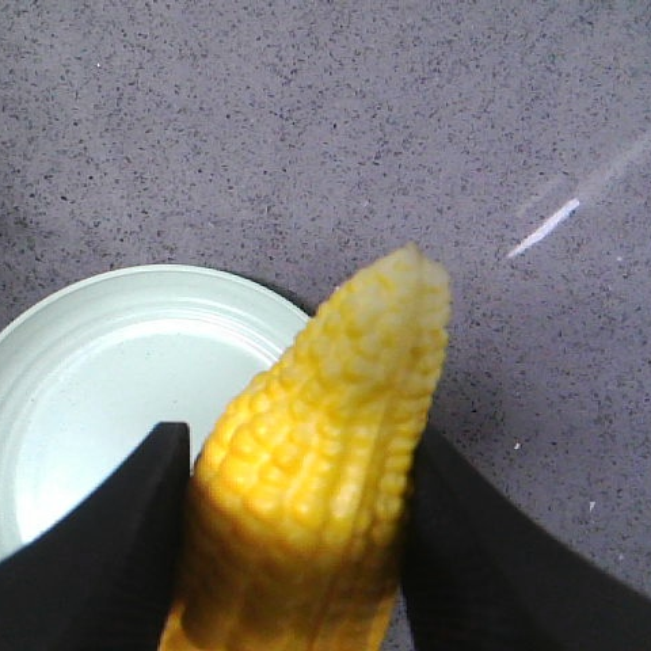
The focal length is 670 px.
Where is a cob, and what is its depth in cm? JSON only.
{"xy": [299, 498], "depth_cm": 9.4}
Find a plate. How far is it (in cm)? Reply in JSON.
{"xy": [139, 346], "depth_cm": 32.9}
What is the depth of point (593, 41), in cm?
41.7
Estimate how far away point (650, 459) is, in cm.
35.6
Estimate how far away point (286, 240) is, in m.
0.36
